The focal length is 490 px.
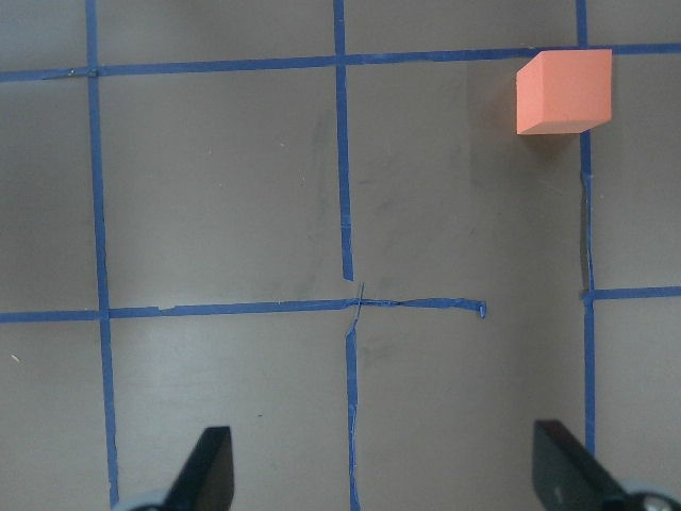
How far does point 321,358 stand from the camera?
19.44 inches

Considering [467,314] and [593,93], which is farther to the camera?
[467,314]

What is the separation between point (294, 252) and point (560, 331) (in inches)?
10.87

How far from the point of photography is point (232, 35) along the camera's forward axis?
48.1 centimetres

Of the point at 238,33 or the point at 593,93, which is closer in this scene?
the point at 593,93

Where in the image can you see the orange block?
(564, 93)

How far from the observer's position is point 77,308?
0.493m

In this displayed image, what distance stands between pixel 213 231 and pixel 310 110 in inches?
6.01

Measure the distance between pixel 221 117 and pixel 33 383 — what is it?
1.075ft

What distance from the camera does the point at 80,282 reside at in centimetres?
49.2

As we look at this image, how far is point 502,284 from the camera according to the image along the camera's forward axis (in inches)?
19.30

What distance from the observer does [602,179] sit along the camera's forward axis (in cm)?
48.6

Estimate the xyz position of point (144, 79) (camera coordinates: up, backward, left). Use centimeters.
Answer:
(17.4, -48.3, 19.4)

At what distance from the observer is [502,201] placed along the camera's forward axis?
1.599 feet

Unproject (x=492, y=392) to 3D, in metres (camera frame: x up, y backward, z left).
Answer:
(-0.135, -0.494, -0.150)

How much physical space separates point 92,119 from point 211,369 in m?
0.274

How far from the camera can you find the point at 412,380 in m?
0.494
